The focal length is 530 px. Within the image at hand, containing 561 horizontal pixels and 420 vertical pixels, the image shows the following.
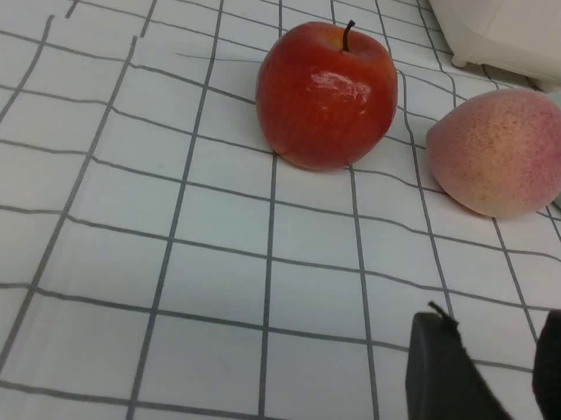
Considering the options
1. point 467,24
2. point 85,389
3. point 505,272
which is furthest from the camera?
point 467,24

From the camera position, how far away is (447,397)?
8.3 centimetres

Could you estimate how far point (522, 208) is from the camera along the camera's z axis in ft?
0.968

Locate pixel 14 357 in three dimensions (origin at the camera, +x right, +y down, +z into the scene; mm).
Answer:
(-93, 52, 186)

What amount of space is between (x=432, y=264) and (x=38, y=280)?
0.623 ft

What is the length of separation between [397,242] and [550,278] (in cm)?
9.6

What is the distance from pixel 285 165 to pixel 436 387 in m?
0.223

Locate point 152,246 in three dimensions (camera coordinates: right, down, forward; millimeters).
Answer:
(-57, 16, 236)

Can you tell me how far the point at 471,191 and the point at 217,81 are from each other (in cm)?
16.9

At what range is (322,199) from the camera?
0.290 m

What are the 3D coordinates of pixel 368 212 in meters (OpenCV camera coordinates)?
(0.049, 0.001, 0.294)

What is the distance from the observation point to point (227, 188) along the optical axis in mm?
274

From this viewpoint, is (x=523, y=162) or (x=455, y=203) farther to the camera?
(x=455, y=203)

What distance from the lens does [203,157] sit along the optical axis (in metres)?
0.285

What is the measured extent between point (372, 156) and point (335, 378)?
15.8cm

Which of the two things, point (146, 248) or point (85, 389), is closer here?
point (85, 389)

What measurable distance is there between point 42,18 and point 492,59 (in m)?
0.337

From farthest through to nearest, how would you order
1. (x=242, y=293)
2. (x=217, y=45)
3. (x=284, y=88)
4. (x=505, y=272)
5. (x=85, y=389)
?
(x=217, y=45) → (x=505, y=272) → (x=284, y=88) → (x=242, y=293) → (x=85, y=389)

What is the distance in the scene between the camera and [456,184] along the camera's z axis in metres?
0.304

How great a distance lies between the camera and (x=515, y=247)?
311 millimetres

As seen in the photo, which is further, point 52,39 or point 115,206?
point 52,39

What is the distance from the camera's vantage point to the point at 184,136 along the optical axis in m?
0.293

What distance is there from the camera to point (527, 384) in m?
0.115
